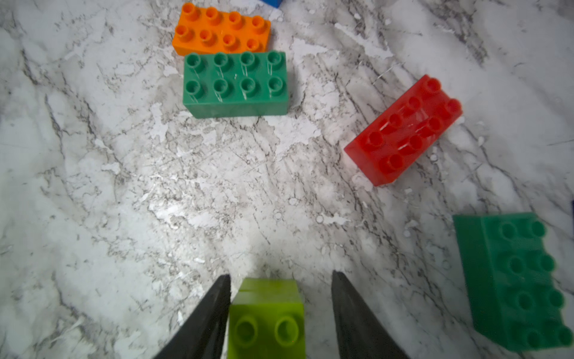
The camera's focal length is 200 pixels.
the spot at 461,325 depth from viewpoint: 4.8 in
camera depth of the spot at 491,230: 4.4 in
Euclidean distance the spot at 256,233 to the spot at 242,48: 4.6 in
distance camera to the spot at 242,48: 5.5 in
